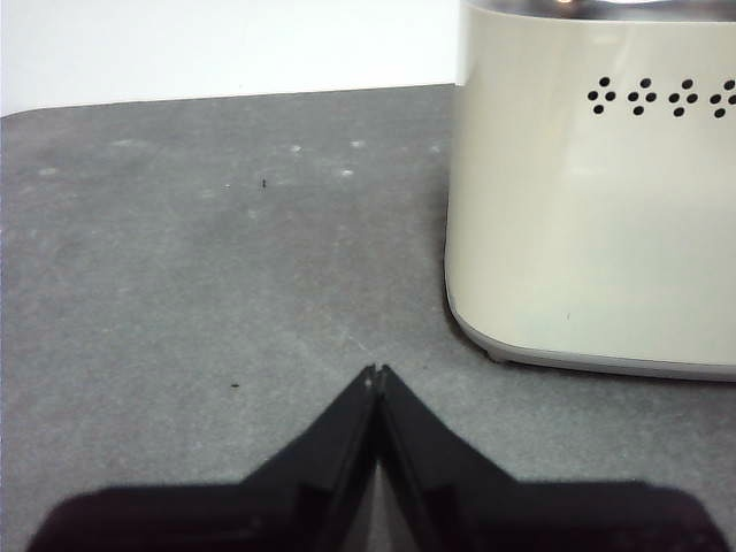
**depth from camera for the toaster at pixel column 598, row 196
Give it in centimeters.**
20.3 cm from the camera.

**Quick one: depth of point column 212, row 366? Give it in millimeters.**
Depth: 290 mm.

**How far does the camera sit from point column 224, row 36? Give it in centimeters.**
It's about 66.4 cm away.

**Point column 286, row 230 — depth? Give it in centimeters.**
40.9 cm or so.

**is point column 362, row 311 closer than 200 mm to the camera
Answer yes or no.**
no

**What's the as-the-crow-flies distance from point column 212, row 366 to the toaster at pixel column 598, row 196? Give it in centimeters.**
It's about 21.3 cm.

